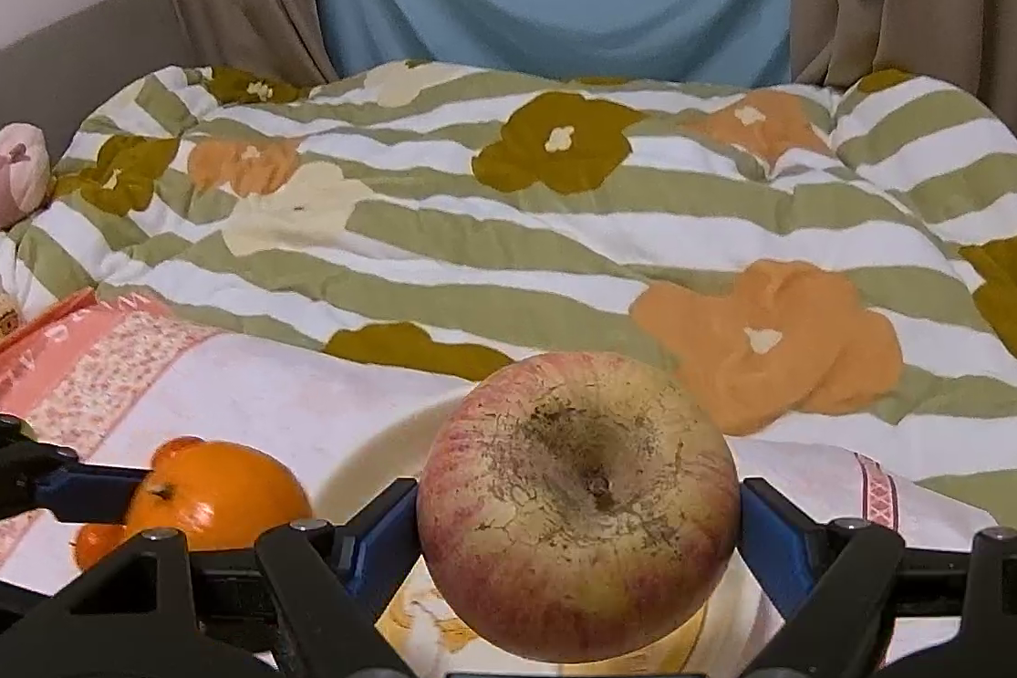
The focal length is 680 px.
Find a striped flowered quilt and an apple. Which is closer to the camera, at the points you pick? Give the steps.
Striped flowered quilt: at (861, 270), depth ≈ 69.3 cm
Apple: at (576, 489), depth ≈ 11.9 cm
Compare the depths: 11.9 < 69.3
Closer to the camera: apple
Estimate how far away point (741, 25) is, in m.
1.32
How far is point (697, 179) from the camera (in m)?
0.82
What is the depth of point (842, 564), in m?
0.08
